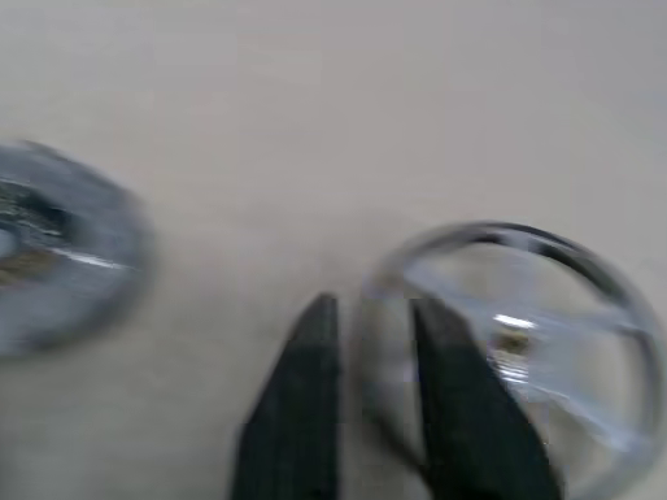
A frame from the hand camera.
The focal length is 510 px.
Given 0.2 meters, is pixel <552, 251> nearer the camera than that?
A. No
B. Yes
-> B
Given 0.2 meters, is pixel <66, 348> nearer the camera than that?
A. No
B. Yes
-> B
Given 0.24 meters, is pixel <101, 209> nearer the camera than that?
A. No
B. Yes
-> B
Given 0.2 meters, is pixel <474, 365> nearer the camera than that?
A. No
B. Yes
-> B
Given 0.2 meters, is the rotor at <528, 353> nearer the camera than that?
A. No
B. Yes
-> B
Given 0.072 meters, is pixel <3, 281> nearer the camera than that?
A. Yes
B. No
-> B
Let me know the depth of pixel <5, 217>.
A. 0.117 meters
B. 0.025 meters
C. 0.055 meters
-> A
